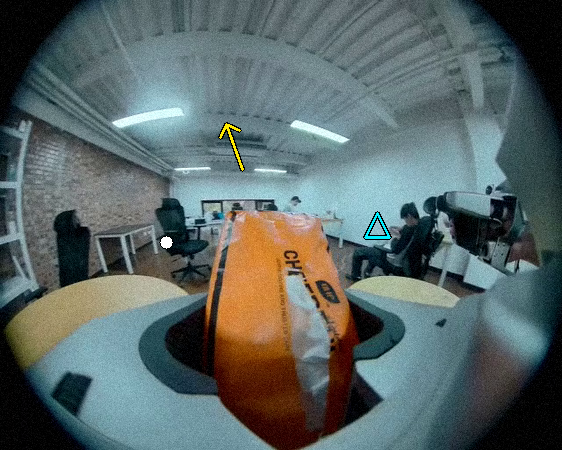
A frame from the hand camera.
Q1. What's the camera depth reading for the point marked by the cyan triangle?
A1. 2.58 m

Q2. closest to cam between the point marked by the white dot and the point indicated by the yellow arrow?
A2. The point marked by the white dot

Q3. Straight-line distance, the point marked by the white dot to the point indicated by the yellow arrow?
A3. 2.39 m

